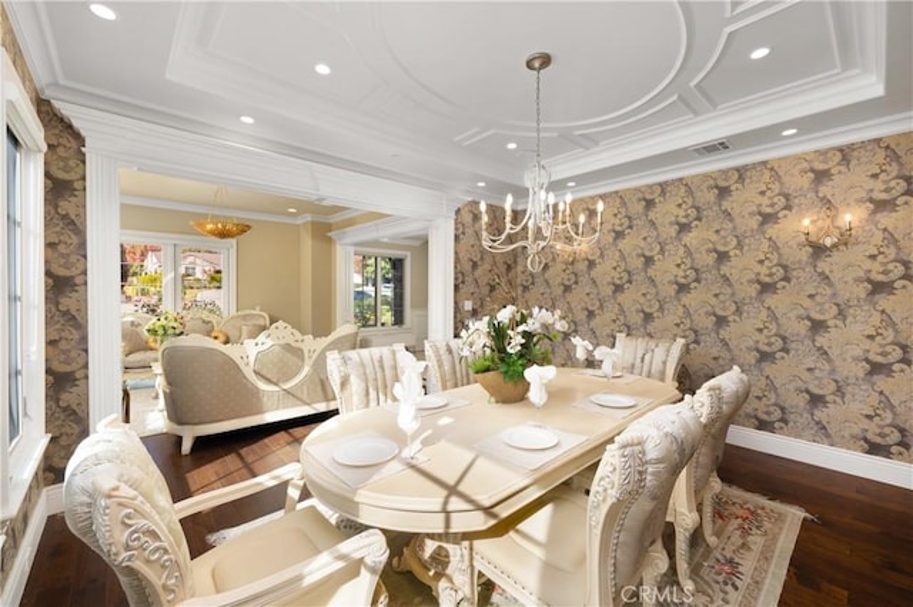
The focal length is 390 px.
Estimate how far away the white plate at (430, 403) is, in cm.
204.5
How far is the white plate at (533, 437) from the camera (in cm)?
156.2
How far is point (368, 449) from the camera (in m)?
1.43
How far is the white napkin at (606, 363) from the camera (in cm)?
250.6
